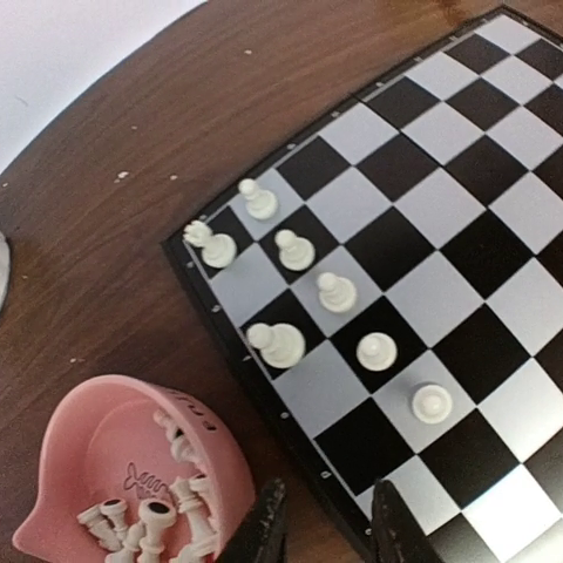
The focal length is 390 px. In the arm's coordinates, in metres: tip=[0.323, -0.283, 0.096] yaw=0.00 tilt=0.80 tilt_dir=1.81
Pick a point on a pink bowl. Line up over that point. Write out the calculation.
Pink bowl: pixel (106, 448)
Spot straight below the gripper: (368, 470)
Error right in the image ≈ -0.153 m
Error up in the image ≈ -0.002 m
Image right, in the arm's axes = (cos(yaw), sin(yaw)) = (cos(0.00), sin(0.00)) = (1.000, 0.000)
Image up, in the arm's axes = (-sin(yaw), cos(yaw)) = (0.000, 1.000)
Move = error right · image right + error up · image up = -0.153 · (1.000, 0.000) + (-0.002) · (0.000, 1.000) = (-0.153, -0.002) m
New position = tip + move = (0.323, -0.283) + (-0.153, -0.002) = (0.170, -0.285) m
Length of the move = √((-0.153)² + (-0.002)²) = 0.153 m
Lined up to begin with (within 0.02 m)? 0.153 ≥ 0.02, so no
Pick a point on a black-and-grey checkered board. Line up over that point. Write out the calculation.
Black-and-grey checkered board: pixel (496, 196)
Spot straight below the gripper: (368, 470)
Error right in the image ≈ 0.067 m
Error up in the image ≈ 0.121 m
Image right, in the arm's axes = (cos(yaw), sin(yaw)) = (cos(0.00), sin(0.00)) = (1.000, 0.000)
Image up, in the arm's axes = (-sin(yaw), cos(yaw)) = (0.000, 1.000)
Move = error right · image right + error up · image up = 0.067 · (1.000, 0.000) + 0.121 · (0.000, 1.000) = (0.067, 0.121) m
New position = tip + move = (0.323, -0.283) + (0.067, 0.121) = (0.390, -0.162) m
Length of the move = √(0.067² + 0.121²) = 0.138 m
Lined up to begin with (within 0.02 m)? 0.138 ≥ 0.02, so no
